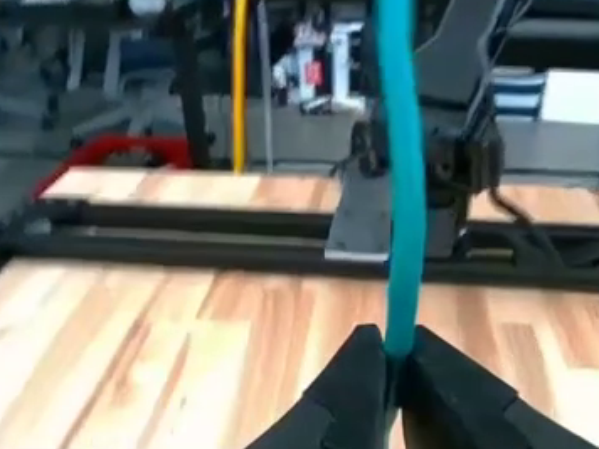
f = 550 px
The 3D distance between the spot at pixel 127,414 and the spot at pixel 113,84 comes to 252 cm.
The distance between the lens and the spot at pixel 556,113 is 277 cm.
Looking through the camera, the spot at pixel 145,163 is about 223 cm away.
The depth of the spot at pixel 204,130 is 213 cm.
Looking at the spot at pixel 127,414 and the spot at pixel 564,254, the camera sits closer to the spot at pixel 127,414.
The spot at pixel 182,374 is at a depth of 36 cm.
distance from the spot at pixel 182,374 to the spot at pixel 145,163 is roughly 198 cm
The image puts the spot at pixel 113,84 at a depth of 261 cm.
